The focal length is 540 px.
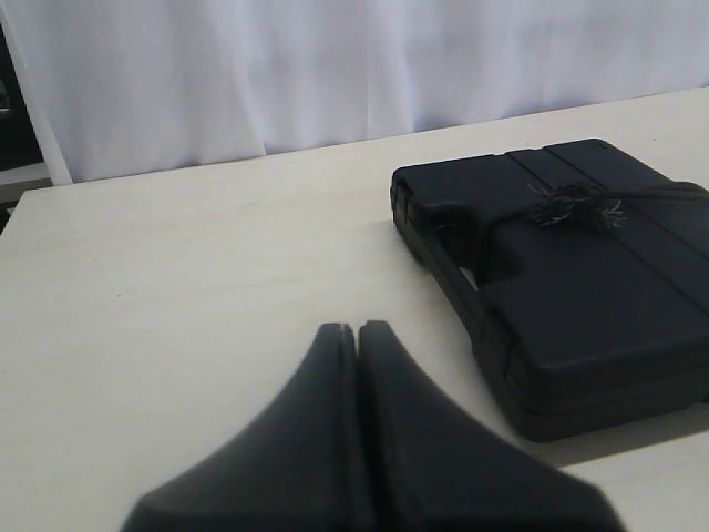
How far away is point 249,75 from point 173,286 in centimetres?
27.6

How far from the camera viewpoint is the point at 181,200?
23.07 inches

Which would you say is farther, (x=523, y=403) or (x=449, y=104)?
(x=449, y=104)

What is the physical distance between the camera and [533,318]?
30.8 centimetres

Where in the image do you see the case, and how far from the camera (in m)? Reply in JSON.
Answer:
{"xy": [586, 299], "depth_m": 0.320}

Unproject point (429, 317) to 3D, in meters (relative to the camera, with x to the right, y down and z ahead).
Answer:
(0.057, 0.057, 0.405)

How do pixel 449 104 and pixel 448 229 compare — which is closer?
pixel 448 229

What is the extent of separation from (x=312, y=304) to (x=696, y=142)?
501 millimetres

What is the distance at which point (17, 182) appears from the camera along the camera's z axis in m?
0.614

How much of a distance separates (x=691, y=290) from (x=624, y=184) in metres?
0.133

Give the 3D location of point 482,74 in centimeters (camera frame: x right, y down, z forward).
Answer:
(16.3, -21.0, 68.9)

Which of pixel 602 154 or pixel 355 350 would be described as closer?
pixel 355 350

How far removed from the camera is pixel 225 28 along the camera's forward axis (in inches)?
22.63

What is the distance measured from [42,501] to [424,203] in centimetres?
31.5

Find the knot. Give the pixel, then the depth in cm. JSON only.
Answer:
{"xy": [571, 206], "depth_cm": 38.4}

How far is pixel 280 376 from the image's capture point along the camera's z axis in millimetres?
365

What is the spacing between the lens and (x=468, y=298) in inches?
13.77

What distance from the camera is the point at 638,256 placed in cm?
35.5

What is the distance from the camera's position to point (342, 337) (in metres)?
0.107
